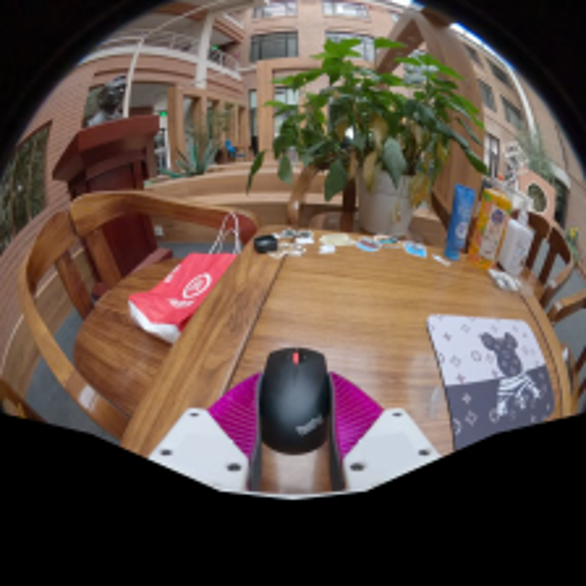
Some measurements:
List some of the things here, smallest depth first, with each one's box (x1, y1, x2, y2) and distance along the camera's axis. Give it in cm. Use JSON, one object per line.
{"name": "blue tube", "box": [445, 186, 476, 262], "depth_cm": 32.0}
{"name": "small black case", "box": [254, 235, 277, 254], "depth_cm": 39.2}
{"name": "sticker", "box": [403, 241, 426, 259], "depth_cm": 42.3}
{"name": "sticker", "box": [356, 238, 382, 251], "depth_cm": 42.9}
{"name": "sticker", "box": [374, 235, 400, 249], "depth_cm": 44.3}
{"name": "sticker", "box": [319, 233, 356, 246], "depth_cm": 44.3}
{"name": "red paper bag", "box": [128, 254, 235, 343], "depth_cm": 45.3}

